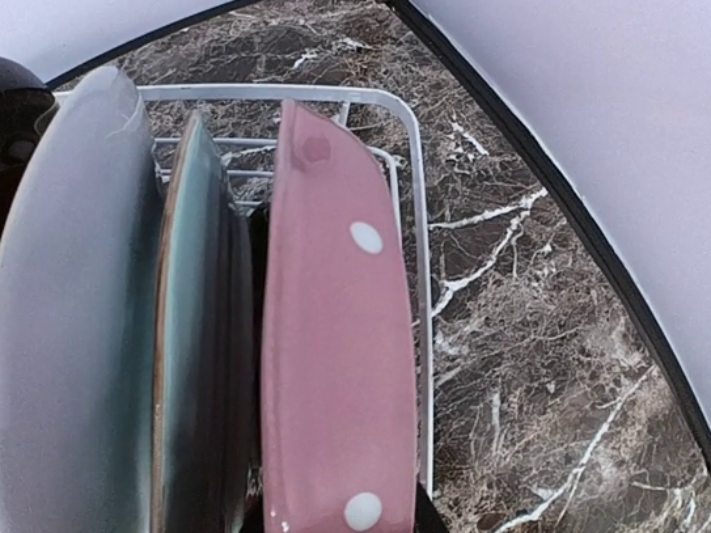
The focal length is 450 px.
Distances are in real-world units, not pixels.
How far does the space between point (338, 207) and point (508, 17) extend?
40.0 cm

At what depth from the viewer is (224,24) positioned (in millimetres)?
357

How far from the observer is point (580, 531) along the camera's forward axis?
260mm

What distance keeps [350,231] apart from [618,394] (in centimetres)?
31.9

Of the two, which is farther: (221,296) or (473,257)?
(473,257)

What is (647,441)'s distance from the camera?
0.948ft

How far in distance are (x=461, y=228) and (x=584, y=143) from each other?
0.559 ft

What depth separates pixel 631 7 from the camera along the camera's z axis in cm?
25.8

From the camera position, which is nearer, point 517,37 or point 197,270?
point 197,270

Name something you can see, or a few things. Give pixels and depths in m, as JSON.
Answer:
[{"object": "pink dotted plate", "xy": [334, 376], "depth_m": 0.067}]

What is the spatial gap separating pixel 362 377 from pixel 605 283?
329 millimetres

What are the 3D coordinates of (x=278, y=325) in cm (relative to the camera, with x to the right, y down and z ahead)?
(-1.2, 0.9, 6.7)

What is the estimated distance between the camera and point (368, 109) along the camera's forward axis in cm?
34.6

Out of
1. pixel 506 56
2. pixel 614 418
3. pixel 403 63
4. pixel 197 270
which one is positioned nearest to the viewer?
pixel 197 270

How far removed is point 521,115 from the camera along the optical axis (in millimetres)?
426

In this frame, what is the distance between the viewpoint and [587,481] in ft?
0.897

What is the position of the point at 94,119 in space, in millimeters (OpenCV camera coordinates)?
(-59, -34, 87)

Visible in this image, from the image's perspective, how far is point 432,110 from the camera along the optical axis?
355mm
